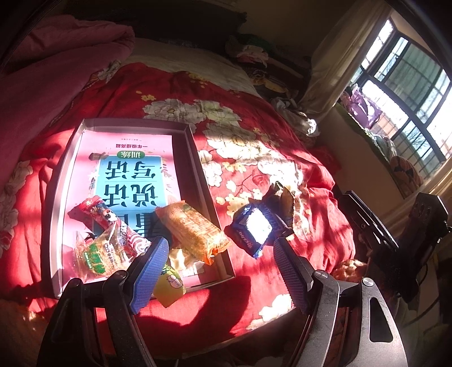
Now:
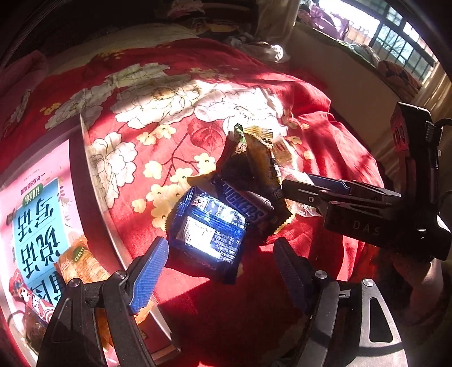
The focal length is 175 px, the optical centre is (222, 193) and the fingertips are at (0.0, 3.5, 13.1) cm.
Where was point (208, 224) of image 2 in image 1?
[256, 223]
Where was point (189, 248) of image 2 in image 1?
[246, 229]
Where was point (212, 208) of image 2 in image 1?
[259, 216]
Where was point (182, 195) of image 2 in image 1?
[244, 205]
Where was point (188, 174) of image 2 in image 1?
[248, 196]
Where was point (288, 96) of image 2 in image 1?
[308, 173]
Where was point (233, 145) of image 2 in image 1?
[273, 191]
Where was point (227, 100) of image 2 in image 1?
[275, 164]
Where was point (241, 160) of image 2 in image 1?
[276, 199]
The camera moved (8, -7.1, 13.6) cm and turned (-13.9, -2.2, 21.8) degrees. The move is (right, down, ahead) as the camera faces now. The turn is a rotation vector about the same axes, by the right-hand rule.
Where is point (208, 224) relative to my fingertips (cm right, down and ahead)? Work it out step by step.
In image 1: (256, 223)
Lens distortion: small
With the camera's turn undone = (256, 223) rotated by (13.9, 2.2, -21.8) degrees = (264, 165)
Disparity in y = 165 − 224 = -59 px
Pixels from centre = 165 − 193 = -28 px
Depth = (focal length × move down − pixels from centre × move ahead) ÷ disparity = (175 × (-7.1) − (-28) × 13.6) ÷ (-59) = (-1242.5 − (-380.8)) ÷ (-59) = -861.7 ÷ (-59) = 14.6 cm
Right of the camera = (x − centre x) × depth ÷ focal length = (208 − 222) × 14.6 ÷ 175 = -1.2 cm
Down from the camera = (y − centre y) × depth ÷ focal length = (224 − 193) × 14.6 ÷ 175 = 2.6 cm
Offset = (right, down, depth) − fingertips = (-1.2, 2.6, 14.6) − (0.0, 3.5, 13.1) = (-1.2, -0.9, 1.5) cm
Is that point where the fingertips would close? no
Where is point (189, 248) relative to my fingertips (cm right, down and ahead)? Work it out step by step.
In image 1: (246, 229)
Lens distortion: small
With the camera's turn undone = (246, 229) rotated by (13.9, 2.2, -21.8) degrees = (256, 175)
Disparity in y = 175 − 248 = -73 px
Pixels from centre = 175 − 193 = -18 px
Depth = (focal length × move down − pixels from centre × move ahead) ÷ disparity = (175 × (-7.1) − (-18) × 13.6) ÷ (-73) = (-1242.5 − (-244.8)) ÷ (-73) = -997.7 ÷ (-73) = 13.7 cm
Right of the camera ≈ -2.7 cm
Down from the camera ≈ 4.5 cm
Offset = (right, down, depth) − fingertips = (-2.7, 4.5, 13.7) − (0.0, 3.5, 13.1) = (-2.7, 1.0, 0.6) cm
Is that point where the fingertips would close? maybe
